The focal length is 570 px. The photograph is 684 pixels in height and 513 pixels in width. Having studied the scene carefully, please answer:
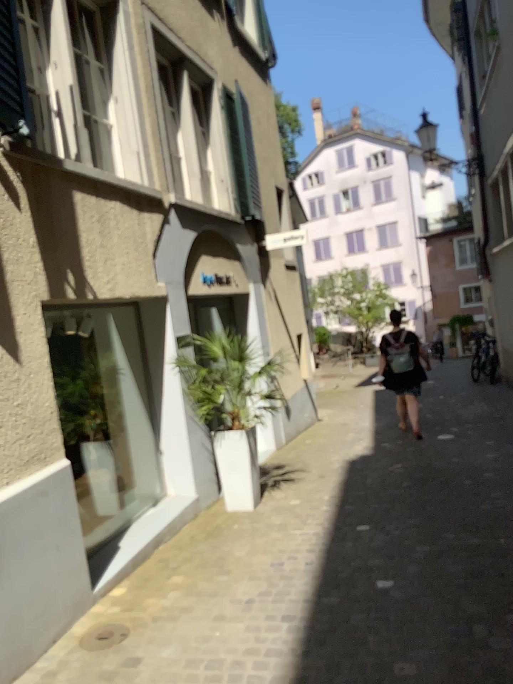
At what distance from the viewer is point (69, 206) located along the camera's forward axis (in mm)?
3611

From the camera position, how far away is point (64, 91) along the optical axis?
4.05 metres

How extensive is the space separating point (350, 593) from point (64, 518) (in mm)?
1654

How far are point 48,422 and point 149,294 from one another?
1.62 m

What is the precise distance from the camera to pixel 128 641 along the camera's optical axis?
2.85 meters

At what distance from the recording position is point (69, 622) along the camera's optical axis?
10.2 feet

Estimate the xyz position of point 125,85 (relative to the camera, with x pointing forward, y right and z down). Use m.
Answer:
(4.68, -1.09, -2.11)

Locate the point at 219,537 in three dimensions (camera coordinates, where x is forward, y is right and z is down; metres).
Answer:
(4.19, -0.28, 1.46)

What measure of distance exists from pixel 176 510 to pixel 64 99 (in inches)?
129

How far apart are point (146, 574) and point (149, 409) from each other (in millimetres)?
1586

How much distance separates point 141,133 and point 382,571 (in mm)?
3859

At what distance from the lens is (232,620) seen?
294 centimetres

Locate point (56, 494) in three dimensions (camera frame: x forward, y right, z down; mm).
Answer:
(3146, -1121, 859)

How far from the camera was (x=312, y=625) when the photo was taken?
9.21 feet

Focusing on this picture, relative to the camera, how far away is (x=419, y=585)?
312 cm

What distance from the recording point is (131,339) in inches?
193

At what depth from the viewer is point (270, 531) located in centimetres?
418

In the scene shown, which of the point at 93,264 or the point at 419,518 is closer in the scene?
the point at 93,264

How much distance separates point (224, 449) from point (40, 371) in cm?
206
